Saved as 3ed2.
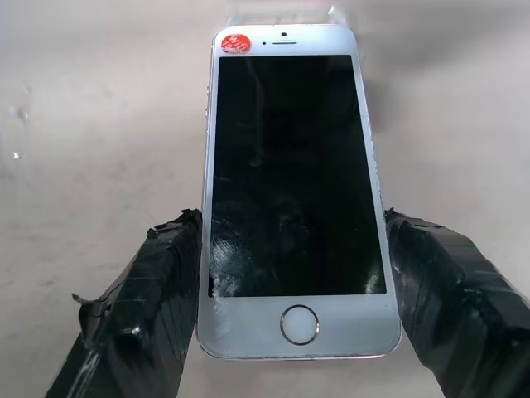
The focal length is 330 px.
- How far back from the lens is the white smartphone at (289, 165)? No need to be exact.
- approx. 11 cm
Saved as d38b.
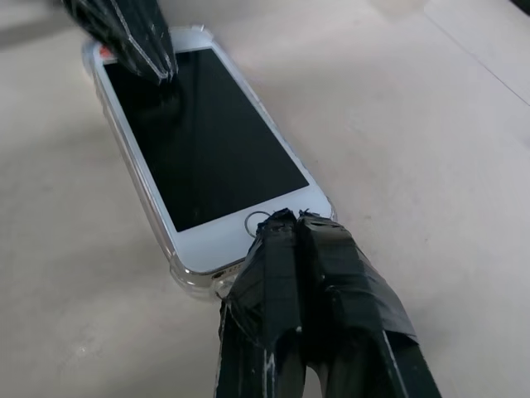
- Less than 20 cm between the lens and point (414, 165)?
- yes
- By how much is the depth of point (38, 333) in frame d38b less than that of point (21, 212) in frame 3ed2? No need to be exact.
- 4 cm
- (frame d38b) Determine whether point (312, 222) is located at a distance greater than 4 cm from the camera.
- yes
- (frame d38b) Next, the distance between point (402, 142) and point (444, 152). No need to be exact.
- approx. 2 cm
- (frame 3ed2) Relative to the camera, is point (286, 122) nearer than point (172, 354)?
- no
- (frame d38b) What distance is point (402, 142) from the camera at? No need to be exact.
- approx. 14 cm
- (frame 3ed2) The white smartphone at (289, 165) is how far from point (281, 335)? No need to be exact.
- approx. 5 cm
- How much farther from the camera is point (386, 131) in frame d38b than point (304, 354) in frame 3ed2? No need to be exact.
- 6 cm
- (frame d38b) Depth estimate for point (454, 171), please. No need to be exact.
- approx. 14 cm
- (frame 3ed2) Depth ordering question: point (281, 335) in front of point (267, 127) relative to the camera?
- yes
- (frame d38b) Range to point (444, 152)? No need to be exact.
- approx. 14 cm
